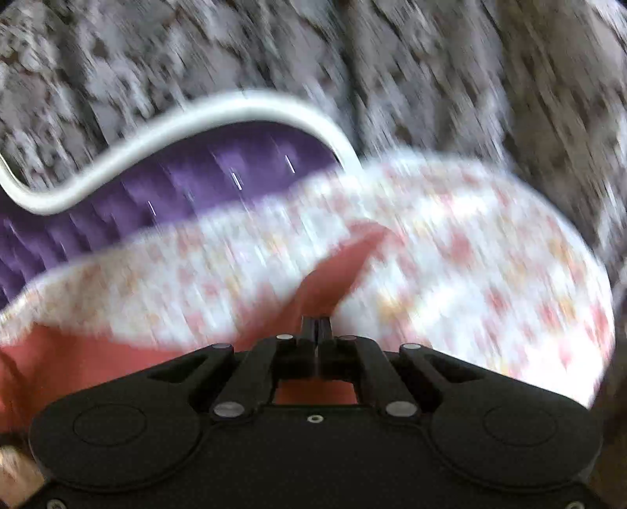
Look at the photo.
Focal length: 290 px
Query: How much distance separates the camera from point (533, 208)? [centimeters] Answer in JSON.
Result: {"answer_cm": 38.4}
Query: I need the actual distance from point (473, 234) to the sheet near (470, 274), not the on-screen one. [centimeters] Answer in JSON.
Result: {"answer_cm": 7.8}
Query: distance camera the sheet near (470, 274)
[centimeters] Answer in JSON.
Result: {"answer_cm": 30.0}
Query: Is point (521, 133) out past 31 cm from the camera? Answer in JSON.
Result: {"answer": true}
Query: Does point (472, 328) appear deeper in the image than point (473, 234)? Answer in JSON.
Result: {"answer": false}
Query: From the camera, how far is point (115, 302)? [centimeters] Answer in JSON.
Result: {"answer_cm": 37.9}
Query: What distance is point (160, 143) from the camera at? [centimeters] Answer in JSON.
Result: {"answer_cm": 49.4}
